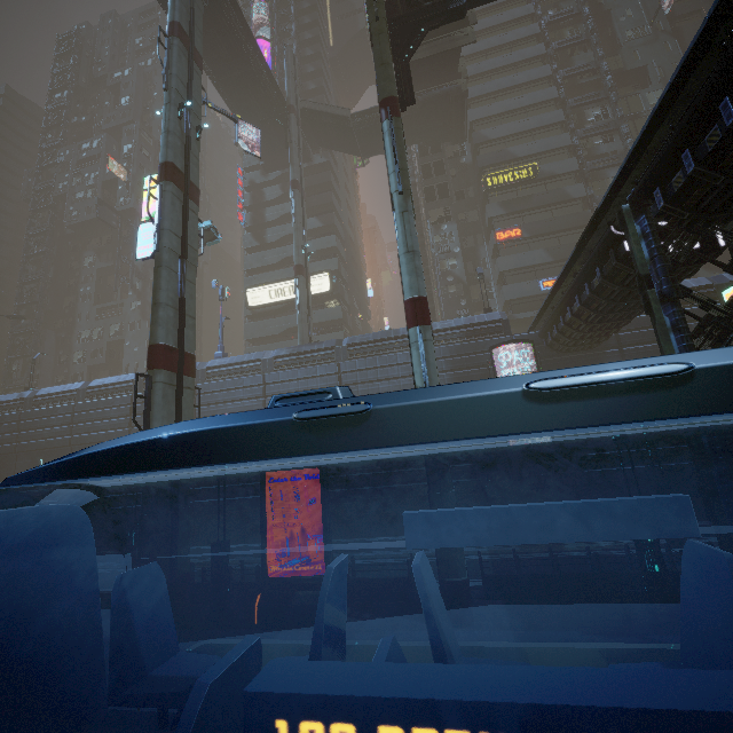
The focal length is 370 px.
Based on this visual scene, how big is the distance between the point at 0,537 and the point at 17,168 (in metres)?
102

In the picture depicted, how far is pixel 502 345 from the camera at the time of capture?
913 inches

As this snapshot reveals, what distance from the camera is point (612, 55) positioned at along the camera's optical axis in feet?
133

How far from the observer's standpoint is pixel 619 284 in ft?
45.1

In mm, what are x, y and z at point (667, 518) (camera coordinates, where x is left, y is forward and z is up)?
(-1983, 2418, -1001)

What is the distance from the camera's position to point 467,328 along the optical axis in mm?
25516

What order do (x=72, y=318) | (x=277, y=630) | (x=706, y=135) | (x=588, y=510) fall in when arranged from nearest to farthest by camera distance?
(x=588, y=510) < (x=706, y=135) < (x=277, y=630) < (x=72, y=318)

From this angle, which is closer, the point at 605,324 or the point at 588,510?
the point at 588,510

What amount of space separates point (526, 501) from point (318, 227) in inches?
1428

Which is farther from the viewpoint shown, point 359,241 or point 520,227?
point 359,241

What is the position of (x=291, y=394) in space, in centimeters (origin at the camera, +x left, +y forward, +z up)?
(42, 204, -16)

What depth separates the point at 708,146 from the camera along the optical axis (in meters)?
8.12

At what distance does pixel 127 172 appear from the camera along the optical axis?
52.4 meters

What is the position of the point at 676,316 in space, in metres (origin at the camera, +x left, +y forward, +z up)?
(-8.57, 10.13, 1.38)

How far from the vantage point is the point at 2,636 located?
263 centimetres

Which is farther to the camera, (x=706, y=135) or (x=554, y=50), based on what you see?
(x=554, y=50)

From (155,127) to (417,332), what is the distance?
69157 millimetres

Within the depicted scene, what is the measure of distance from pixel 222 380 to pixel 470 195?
33.1 meters

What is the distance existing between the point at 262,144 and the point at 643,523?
164ft

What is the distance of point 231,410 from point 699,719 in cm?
2950

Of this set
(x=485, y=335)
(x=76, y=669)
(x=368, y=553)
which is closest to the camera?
(x=76, y=669)

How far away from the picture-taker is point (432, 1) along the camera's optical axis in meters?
17.1

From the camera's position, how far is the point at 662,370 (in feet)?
4.75
